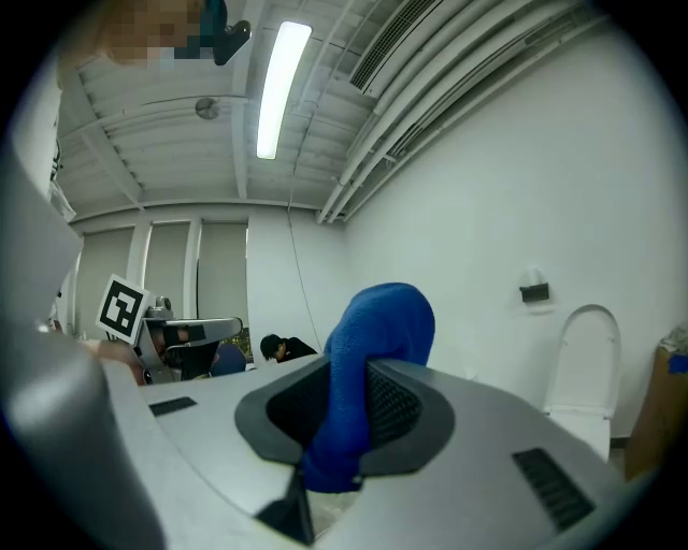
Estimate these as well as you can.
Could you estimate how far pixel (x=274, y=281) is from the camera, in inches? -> Roughly 81 in.
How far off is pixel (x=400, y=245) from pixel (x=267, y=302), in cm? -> It comes to 176 cm.
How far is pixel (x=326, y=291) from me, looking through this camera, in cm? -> Somewhere near 234 cm.
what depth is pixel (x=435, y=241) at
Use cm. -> Maybe 126 cm.
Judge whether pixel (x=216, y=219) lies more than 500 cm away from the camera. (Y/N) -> N
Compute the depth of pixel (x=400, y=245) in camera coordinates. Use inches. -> That's 64 in.
